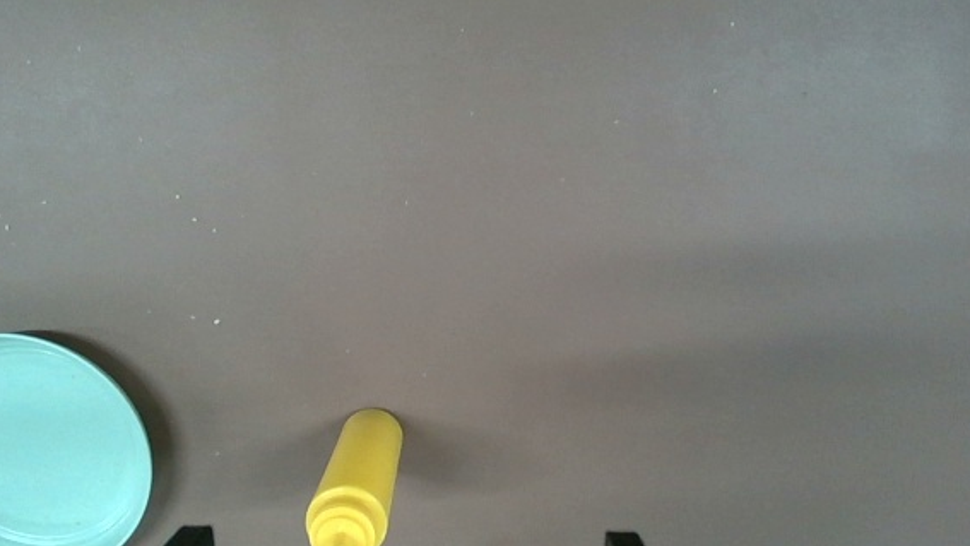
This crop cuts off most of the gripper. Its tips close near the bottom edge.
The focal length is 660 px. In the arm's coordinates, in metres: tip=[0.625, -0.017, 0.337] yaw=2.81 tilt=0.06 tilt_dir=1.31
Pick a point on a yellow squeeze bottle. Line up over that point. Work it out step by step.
Yellow squeeze bottle: at (349, 505)
Going straight down, the gripper lands at: (438, 302)
Error right in the image ≈ -0.049 m
Error up in the image ≈ -0.092 m
Image right, in the arm's axes = (cos(yaw), sin(yaw)) = (cos(2.81), sin(2.81)) = (-0.946, 0.326)
Image up, in the arm's axes = (-sin(yaw), cos(yaw)) = (-0.326, -0.946)
Move = error right × image right + error up × image up = -0.049 × (-0.946, 0.326) + (-0.092) × (-0.326, -0.946) = (0.076, 0.071) m
New position = tip + move = (0.625, -0.017) + (0.076, 0.071) = (0.701, 0.054) m
Distance to move = √(0.076² + 0.071²) = 0.104 m
Lined up before the move (within 0.02 m)? 0.104 ≥ 0.02, so no
